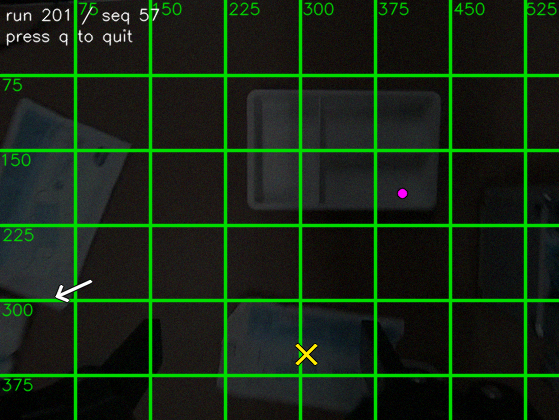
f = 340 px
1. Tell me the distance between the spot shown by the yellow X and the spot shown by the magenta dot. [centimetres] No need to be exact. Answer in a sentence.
Taking depth into account, the spot shown by the yellow X and the spot shown by the magenta dot are 25 centimeters apart.
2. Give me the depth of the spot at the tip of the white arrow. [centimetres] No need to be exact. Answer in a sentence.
The camera is separated from the spot at the tip of the white arrow by 46 centimeters.
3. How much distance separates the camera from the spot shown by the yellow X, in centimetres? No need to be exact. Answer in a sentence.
The spot shown by the yellow X has a depth from the camera of 46 centimeters.
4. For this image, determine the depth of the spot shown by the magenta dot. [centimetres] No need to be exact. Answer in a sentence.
In camera coordinates, the spot shown by the magenta dot has a depth of 45 centimeters.
